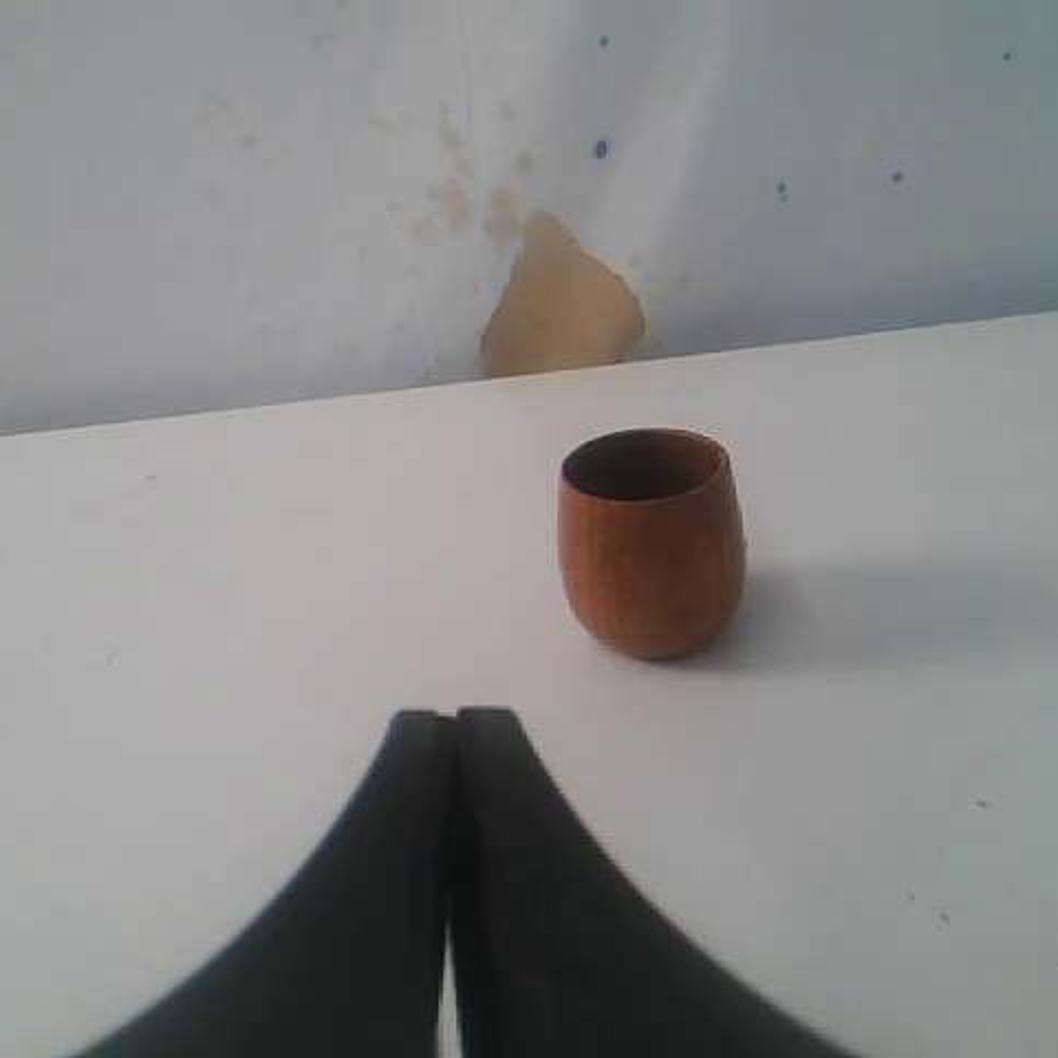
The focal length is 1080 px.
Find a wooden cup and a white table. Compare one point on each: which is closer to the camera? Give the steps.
Wooden cup: at (655, 543), depth ≈ 40.1 cm
White table: at (65, 662), depth ≈ 50.8 cm
Compare the depths: 40.1 < 50.8
Answer: wooden cup
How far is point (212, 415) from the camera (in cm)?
78.3
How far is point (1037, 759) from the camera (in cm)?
36.0
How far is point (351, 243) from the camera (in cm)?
74.5
